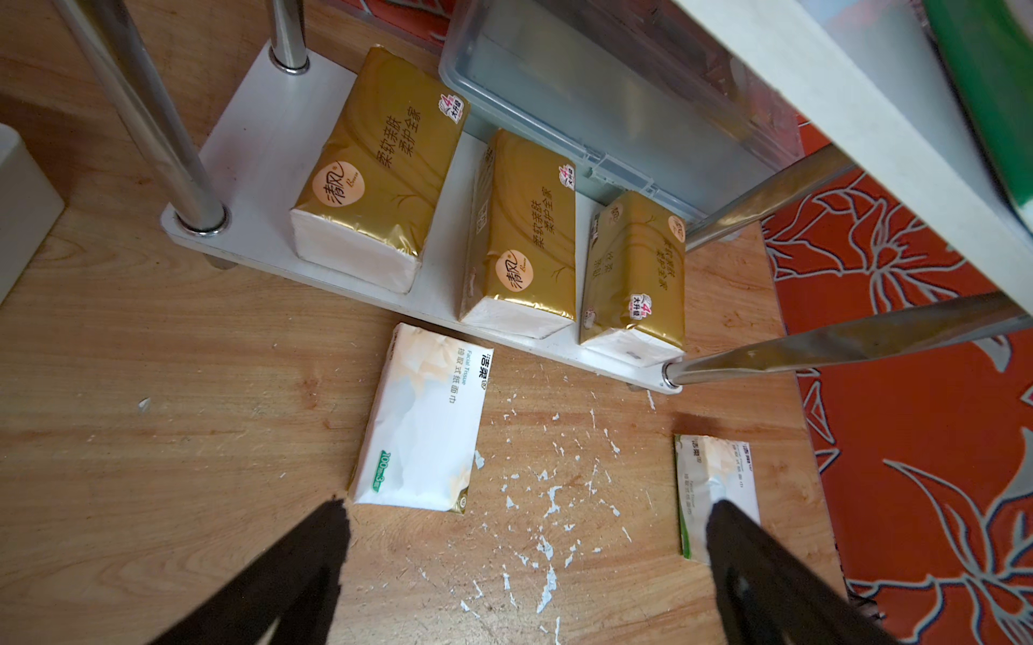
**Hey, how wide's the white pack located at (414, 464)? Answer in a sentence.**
Edge to edge, the white pack located at (414, 464) spans 8.9 centimeters.

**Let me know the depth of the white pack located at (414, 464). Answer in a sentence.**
The depth of the white pack located at (414, 464) is 28.3 centimeters.

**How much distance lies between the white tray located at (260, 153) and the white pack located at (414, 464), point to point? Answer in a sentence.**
The distance of the white tray located at (260, 153) from the white pack located at (414, 464) is about 26.1 centimeters.

